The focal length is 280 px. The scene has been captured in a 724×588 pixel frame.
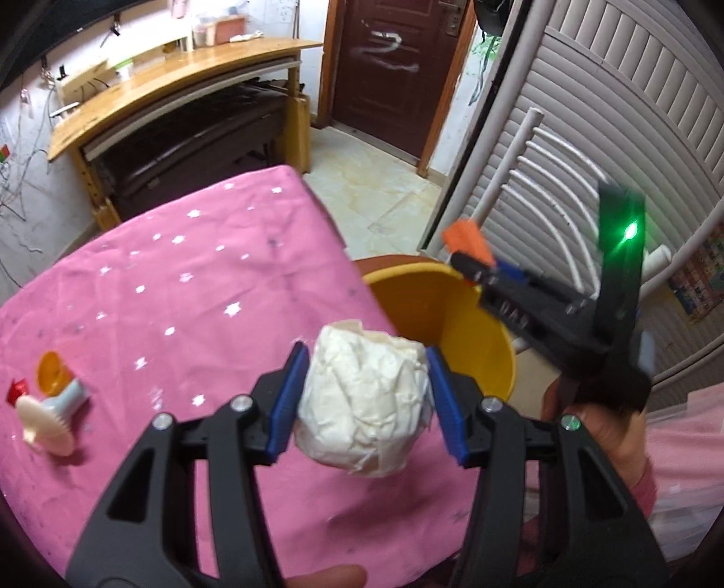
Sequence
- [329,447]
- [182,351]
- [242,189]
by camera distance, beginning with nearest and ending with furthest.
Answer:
[329,447] → [182,351] → [242,189]

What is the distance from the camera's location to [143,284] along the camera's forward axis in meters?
0.184

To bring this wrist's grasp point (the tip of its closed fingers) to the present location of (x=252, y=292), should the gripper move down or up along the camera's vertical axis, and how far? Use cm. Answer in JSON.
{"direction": "up", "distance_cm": 2.9}

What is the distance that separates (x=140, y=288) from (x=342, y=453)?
220 mm

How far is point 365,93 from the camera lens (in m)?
1.454

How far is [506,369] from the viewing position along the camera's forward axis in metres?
0.320

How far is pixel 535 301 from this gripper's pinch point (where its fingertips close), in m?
0.098

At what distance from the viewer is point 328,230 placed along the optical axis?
24.5 cm

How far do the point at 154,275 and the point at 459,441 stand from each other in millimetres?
249

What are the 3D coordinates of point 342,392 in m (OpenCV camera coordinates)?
(-0.008, 0.035, 0.086)

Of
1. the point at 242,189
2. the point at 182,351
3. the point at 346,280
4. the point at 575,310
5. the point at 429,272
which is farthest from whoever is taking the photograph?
the point at 429,272

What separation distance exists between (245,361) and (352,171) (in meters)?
1.506

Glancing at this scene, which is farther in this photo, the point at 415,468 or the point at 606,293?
the point at 415,468

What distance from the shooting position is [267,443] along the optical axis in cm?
6.3

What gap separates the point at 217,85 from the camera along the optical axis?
26.47 inches

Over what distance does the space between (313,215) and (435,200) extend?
137.2 centimetres

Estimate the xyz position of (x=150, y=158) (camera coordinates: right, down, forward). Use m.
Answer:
(-0.766, -0.452, 0.687)

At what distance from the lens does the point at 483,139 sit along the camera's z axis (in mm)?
667

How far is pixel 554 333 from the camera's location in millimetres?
112

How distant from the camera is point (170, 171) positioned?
0.764 meters

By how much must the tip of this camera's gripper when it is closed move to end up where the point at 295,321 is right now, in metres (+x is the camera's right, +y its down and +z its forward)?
(-0.050, -0.009, 0.062)

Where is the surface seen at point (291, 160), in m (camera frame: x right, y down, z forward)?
(-0.401, -0.669, 1.347)

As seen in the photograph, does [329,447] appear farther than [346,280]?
No

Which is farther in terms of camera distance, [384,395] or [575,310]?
[575,310]

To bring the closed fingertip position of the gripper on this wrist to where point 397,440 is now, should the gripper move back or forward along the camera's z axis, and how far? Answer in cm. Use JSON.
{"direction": "back", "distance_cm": 5.1}

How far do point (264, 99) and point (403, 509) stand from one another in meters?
1.359

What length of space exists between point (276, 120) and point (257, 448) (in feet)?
4.470
